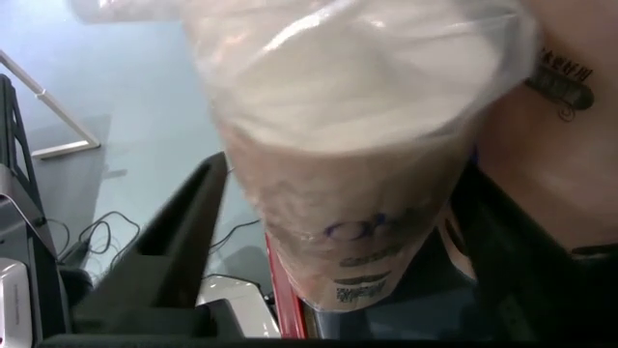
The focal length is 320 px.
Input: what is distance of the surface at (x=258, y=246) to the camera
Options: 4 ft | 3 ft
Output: 4 ft
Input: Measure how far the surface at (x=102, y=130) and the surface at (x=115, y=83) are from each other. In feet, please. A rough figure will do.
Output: 1 ft
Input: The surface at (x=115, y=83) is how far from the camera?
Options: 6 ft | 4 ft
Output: 6 ft
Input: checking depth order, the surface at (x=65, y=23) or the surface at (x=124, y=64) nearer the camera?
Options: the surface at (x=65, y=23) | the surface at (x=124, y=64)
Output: the surface at (x=124, y=64)
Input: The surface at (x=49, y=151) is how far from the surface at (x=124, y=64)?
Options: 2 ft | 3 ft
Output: 2 ft
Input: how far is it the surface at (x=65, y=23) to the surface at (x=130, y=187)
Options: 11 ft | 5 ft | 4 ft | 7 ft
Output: 5 ft
